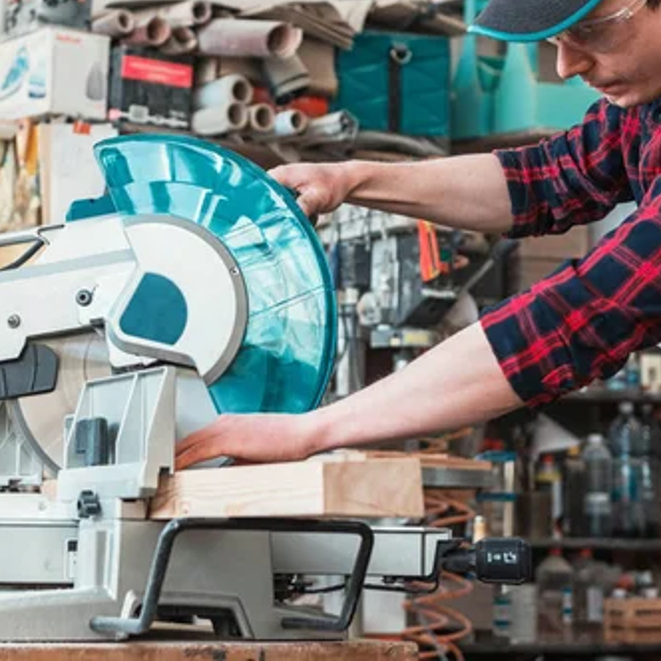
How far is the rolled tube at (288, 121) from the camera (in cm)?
490.6
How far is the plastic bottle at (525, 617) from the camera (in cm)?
557.4
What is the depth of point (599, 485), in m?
5.891
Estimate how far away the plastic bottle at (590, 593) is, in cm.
585.9
